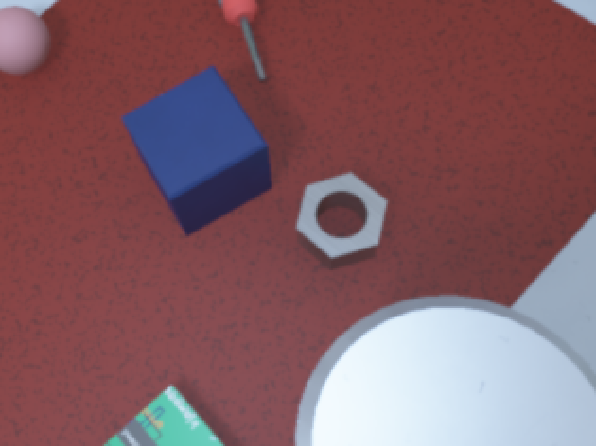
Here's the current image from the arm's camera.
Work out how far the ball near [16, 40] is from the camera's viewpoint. Approximately 308 millimeters
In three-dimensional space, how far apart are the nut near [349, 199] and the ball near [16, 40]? Approximately 165 millimeters
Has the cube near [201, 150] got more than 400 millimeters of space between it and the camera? Nope
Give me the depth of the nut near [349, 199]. Approximately 298 millimeters
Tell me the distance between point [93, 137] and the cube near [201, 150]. Approximately 78 millimeters
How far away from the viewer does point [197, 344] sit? Approximately 286 millimeters
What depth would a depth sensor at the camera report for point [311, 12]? Approximately 343 millimeters
